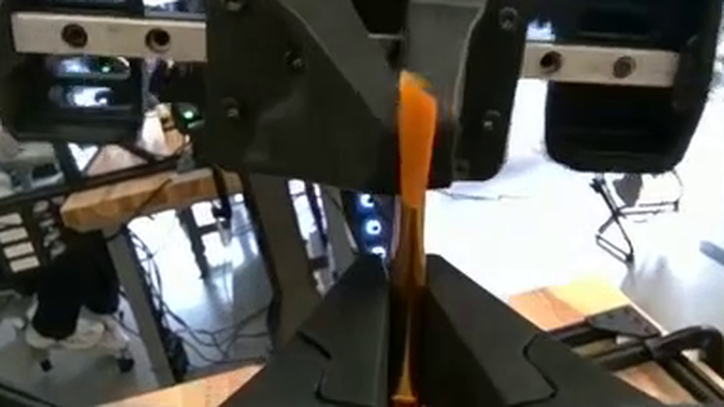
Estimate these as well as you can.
**how far apart the spot at (272, 149) and the thin orange paintbrush at (413, 206)
[m]**
About 0.05 m

**The spot at (247, 94) is how far from the camera (m)?**
About 0.14 m

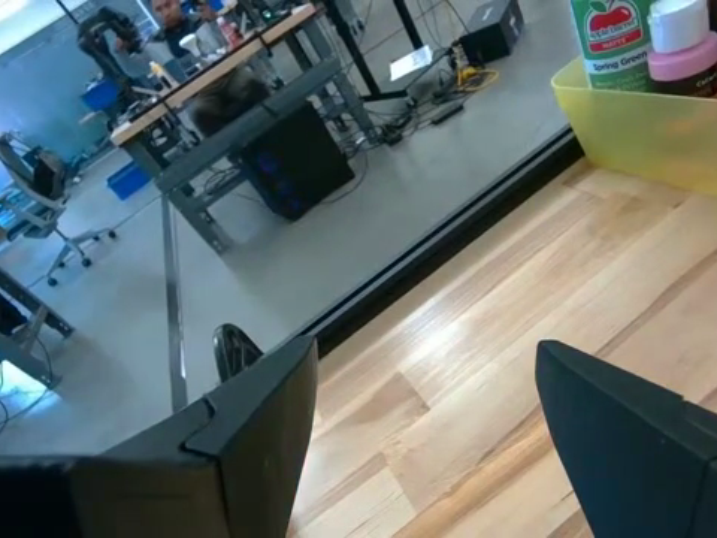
**how far apart the pink cap at (683, 60) and the spot at (545, 354)
[m]**
About 0.24 m

**The pink cap at (683, 60) is how far from the camera (m)?**
About 0.25 m

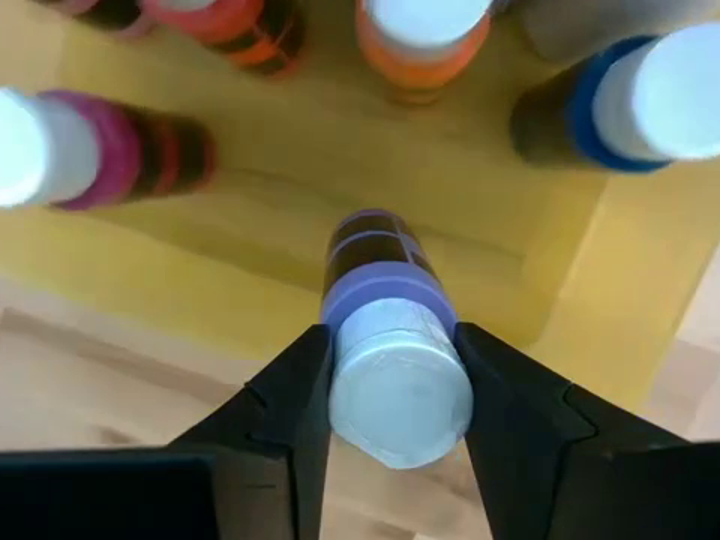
**how far apart the tray at (240, 225) and the spot at (119, 66)
[m]**
About 0.08 m

**The purple bottle at (375, 263) is how far from the camera (m)?**
About 0.12 m

